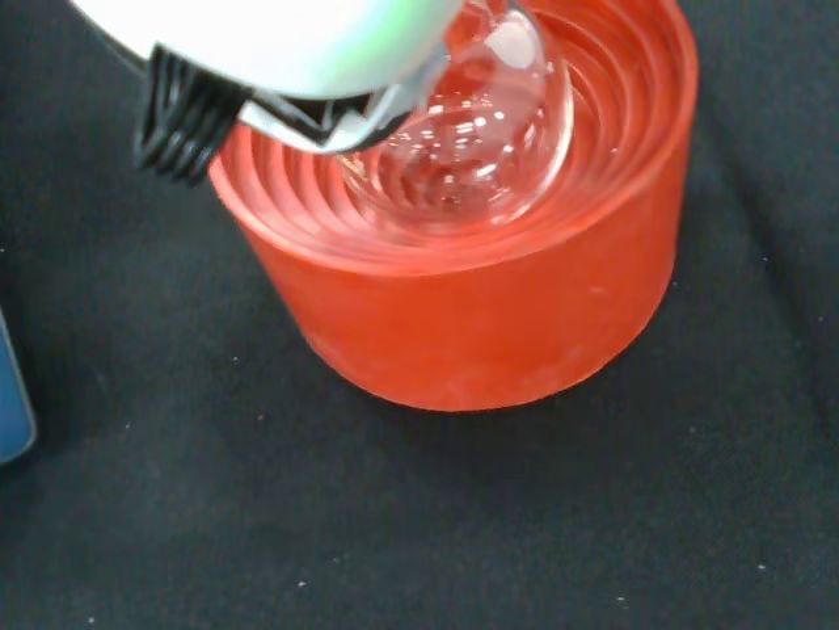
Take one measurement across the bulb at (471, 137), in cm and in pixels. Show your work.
True span: about 4.4 cm
Endpoints: (403, 223), (551, 38)
Span in pixels = sqrt((551 - 403)^2 + (223 - 38)^2) = 237 px
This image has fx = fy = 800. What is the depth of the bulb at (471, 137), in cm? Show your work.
Depth = focal length * true span / span in pixels = 800 * 4.4 / 237 = 14.9 cm
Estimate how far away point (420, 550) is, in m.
0.157
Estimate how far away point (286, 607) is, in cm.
15.6
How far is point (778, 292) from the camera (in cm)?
17.4
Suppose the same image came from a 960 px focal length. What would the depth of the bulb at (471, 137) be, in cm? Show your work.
Depth = focal length * true span / span in pixels = 960 * 4.4 / 237 = 17.8 cm
